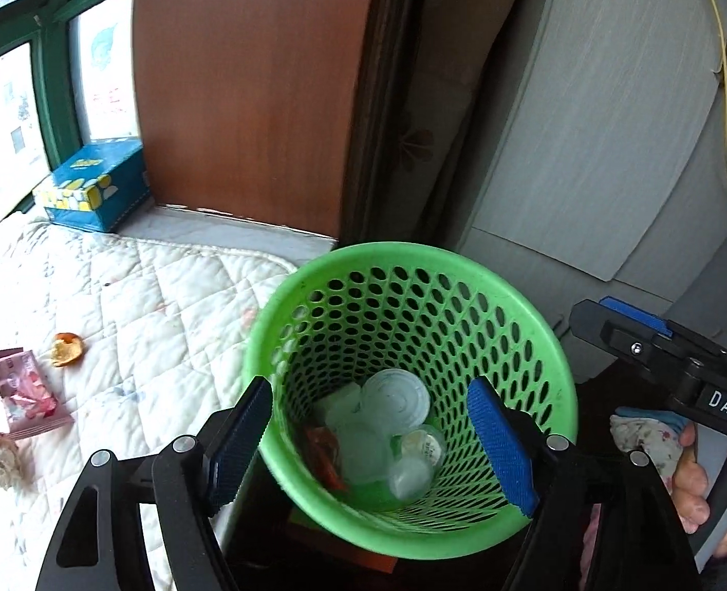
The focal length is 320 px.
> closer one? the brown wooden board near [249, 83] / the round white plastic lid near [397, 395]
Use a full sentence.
Between the brown wooden board near [249, 83] and the round white plastic lid near [397, 395], the one more in the foreground is the brown wooden board.
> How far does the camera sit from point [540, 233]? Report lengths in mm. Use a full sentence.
The camera depth at point [540, 233] is 541 mm.
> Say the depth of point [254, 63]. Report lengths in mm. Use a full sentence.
The distance between the lens and point [254, 63] is 238 mm.
